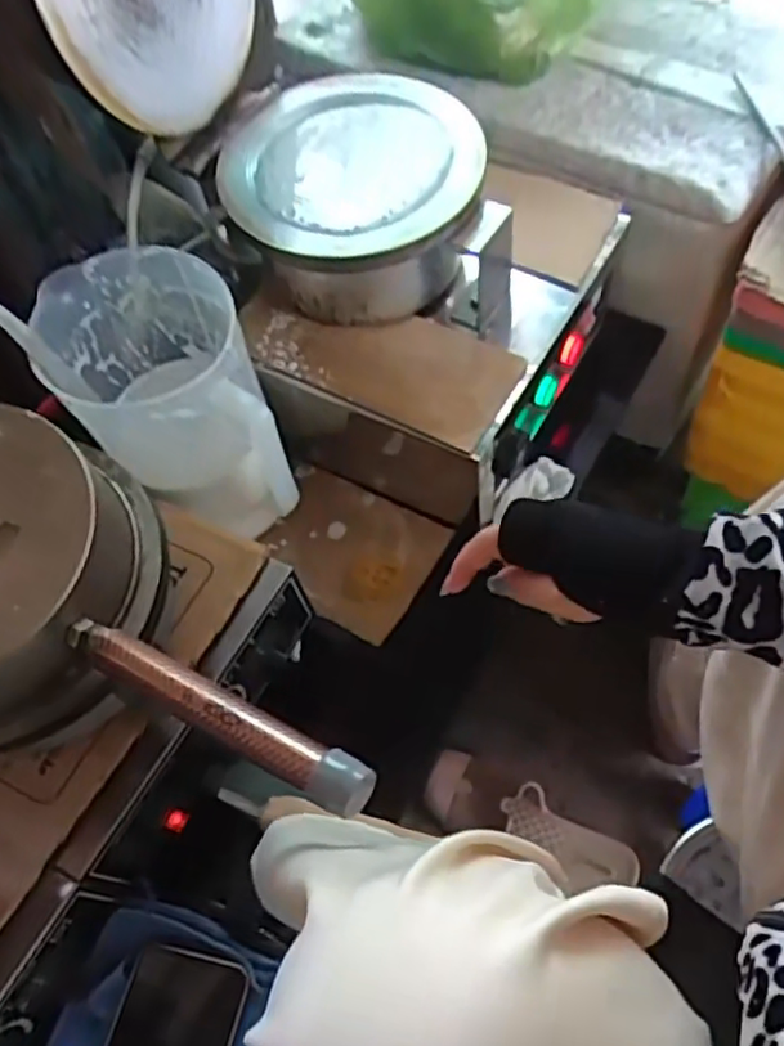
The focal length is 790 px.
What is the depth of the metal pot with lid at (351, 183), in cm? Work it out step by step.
Edges: (215, 185), (483, 185)
True size: about 20.7 cm
Size in the image = 483 - 215 = 268 px
Distance from the camera = focal length * true size / size in the image = 790 * 20.7 / 268 = 61.0 cm
